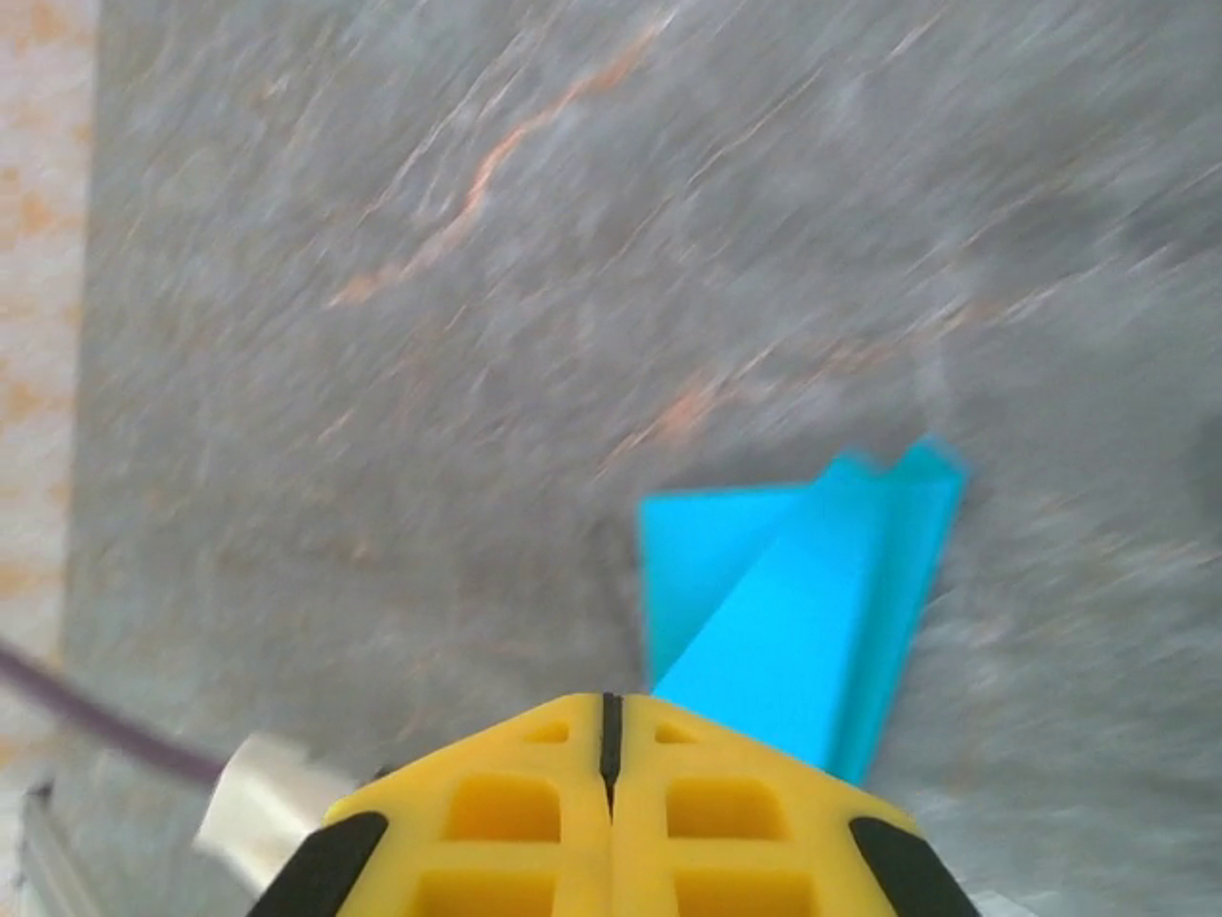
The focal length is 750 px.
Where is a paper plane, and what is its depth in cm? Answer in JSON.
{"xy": [820, 593], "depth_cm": 15.6}
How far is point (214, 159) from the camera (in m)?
0.39
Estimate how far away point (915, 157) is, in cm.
15.3
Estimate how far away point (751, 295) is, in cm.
17.8
